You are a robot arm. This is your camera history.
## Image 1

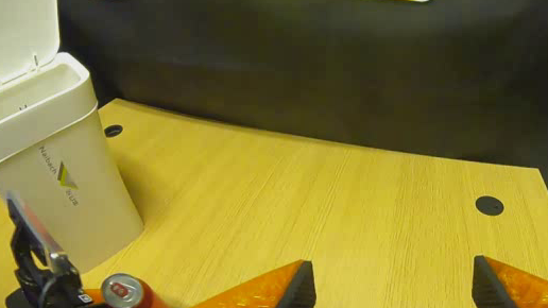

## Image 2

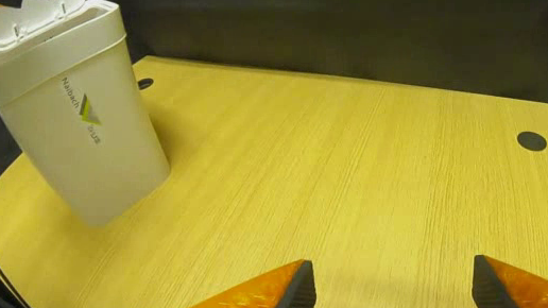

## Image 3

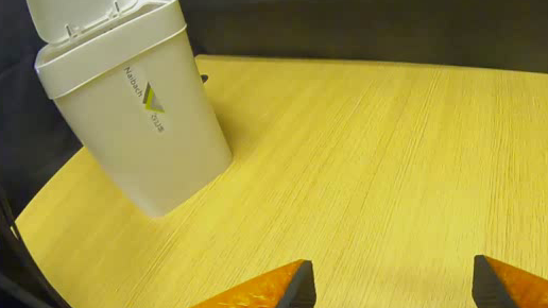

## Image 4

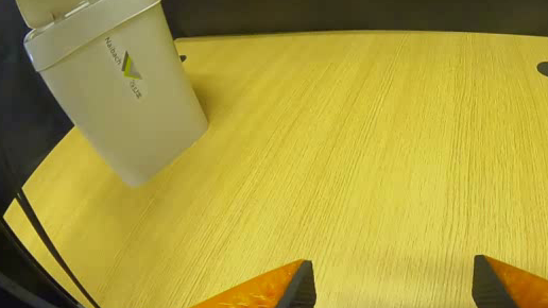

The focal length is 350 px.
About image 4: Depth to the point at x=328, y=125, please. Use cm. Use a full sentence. The distance from the camera to the point at x=328, y=125 is 47.8 cm.
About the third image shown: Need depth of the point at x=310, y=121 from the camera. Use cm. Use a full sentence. Looking through the camera, the point at x=310, y=121 is about 57.2 cm away.
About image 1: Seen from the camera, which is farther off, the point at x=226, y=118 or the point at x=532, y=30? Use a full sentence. Between the point at x=532, y=30 and the point at x=226, y=118, the one that lies farther from the camera is the point at x=226, y=118.
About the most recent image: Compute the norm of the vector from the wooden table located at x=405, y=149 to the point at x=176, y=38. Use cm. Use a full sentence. A string stretched from the wooden table located at x=405, y=149 to the point at x=176, y=38 would measure 77.2 cm.
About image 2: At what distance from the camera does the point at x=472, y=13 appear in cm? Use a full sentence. The point at x=472, y=13 has a depth from the camera of 41.9 cm.
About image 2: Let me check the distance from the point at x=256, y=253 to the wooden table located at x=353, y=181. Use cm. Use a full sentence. The real-world distance between the point at x=256, y=253 and the wooden table located at x=353, y=181 is approximately 17.2 cm.
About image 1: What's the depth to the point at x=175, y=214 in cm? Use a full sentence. Looking through the camera, the point at x=175, y=214 is about 56.1 cm away.
